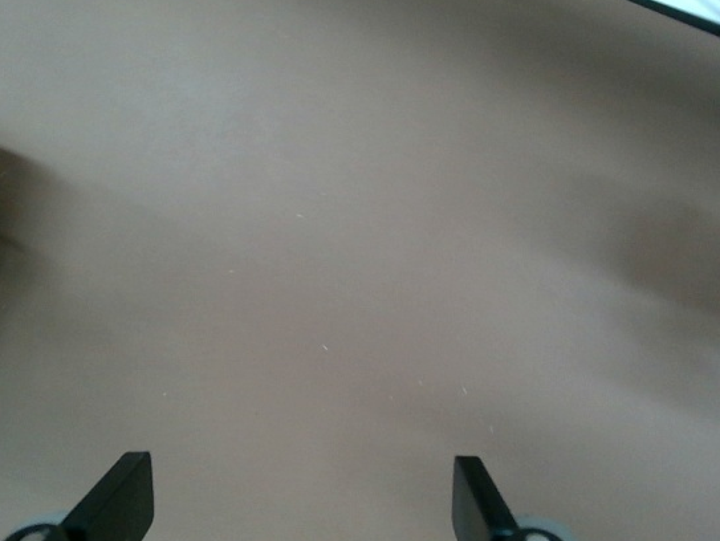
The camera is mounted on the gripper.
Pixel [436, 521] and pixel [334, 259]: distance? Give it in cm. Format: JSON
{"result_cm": 30.9}
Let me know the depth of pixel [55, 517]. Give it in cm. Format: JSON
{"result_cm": 57.1}
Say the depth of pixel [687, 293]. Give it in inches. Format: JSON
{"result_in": 21.4}
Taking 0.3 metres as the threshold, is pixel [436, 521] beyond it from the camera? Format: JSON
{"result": true}
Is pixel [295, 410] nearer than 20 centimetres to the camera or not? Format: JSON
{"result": false}
